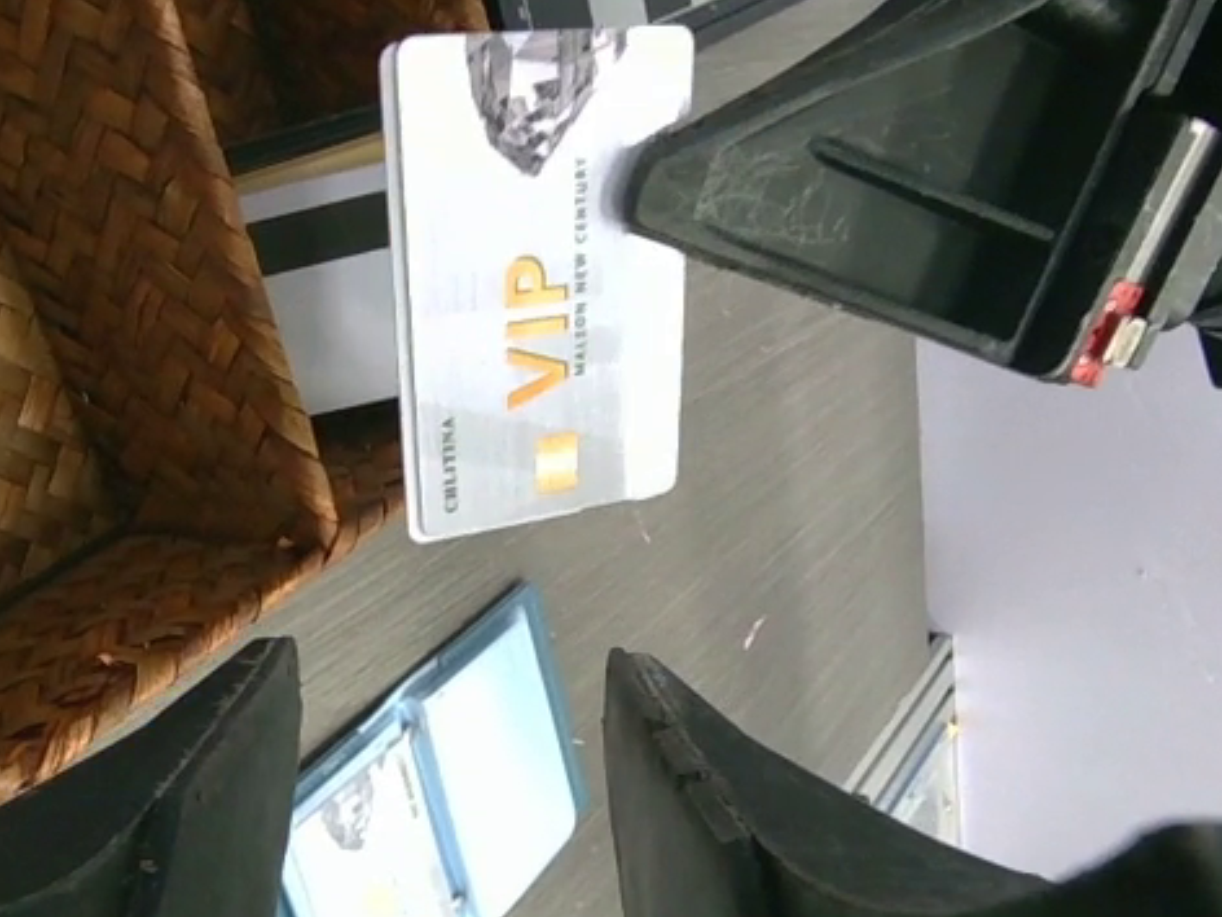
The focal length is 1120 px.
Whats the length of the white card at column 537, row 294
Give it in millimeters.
85 mm

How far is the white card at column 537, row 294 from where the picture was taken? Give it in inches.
7.7 in

